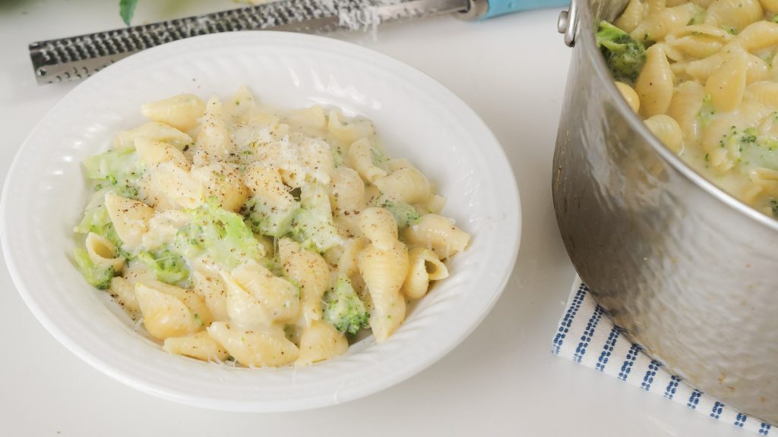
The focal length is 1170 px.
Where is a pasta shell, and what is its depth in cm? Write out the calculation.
Pixel: (385, 287)
Endpoints: (384, 250), (386, 339)
Size in pixels = sqrt((386 - 384)**2 + (339 - 250)**2) = 89 px
Physical size ~ 3.6 cm
Depth = focal length * physical size / size in pixels = 1170 * 3.6 / 89 = 47.3 cm
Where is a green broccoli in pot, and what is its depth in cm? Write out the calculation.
Pixel: (620, 52)
Endpoints: (601, 22), (637, 80)
Size in pixels = sqrt((637 - 601)**2 + (80 - 22)**2) = 68 px
Physical size ~ 2.9 cm
Depth = focal length * physical size / size in pixels = 1170 * 2.9 / 68 = 49.9 cm
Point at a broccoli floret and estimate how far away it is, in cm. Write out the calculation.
Pixel: (217, 237)
Endpoints: (181, 227), (263, 249)
Size in pixels = sqrt((263 - 181)**2 + (249 - 227)**2) = 85 px
Physical size ~ 3.5 cm
Depth = focal length * physical size / size in pixels = 1170 * 3.5 / 85 = 48.2 cm
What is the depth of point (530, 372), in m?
0.49
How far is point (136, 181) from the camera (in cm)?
51.3
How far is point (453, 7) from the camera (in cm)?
64.1
